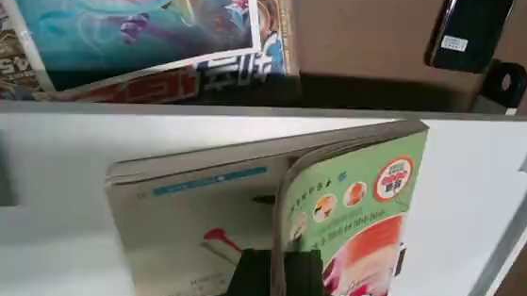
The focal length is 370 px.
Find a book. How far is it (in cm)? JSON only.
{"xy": [327, 191], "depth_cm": 18.6}
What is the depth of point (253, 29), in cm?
26.2
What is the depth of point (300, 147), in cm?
17.9
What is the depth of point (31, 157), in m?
0.14
